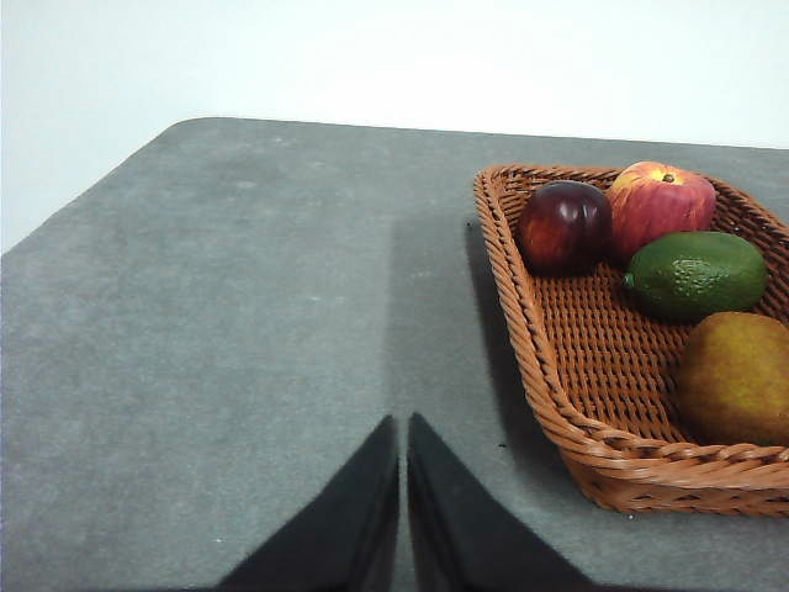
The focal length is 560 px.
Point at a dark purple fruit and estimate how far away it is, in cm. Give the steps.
Position in the image: (562, 227)
Edges: (563, 180), (563, 274)
Apparent size = 274 - 180 = 94 px
Real size: about 6.3 cm
Depth = focal length * real size / apparent size = 560 * 6.3 / 94 = 37.5 cm
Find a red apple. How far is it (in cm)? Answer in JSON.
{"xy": [661, 205], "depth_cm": 36.2}
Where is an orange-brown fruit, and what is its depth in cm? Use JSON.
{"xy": [737, 379], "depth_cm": 24.5}
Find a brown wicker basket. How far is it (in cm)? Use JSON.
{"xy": [591, 427], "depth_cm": 19.9}
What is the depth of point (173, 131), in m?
0.655
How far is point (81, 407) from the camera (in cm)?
27.8
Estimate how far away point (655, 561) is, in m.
0.223
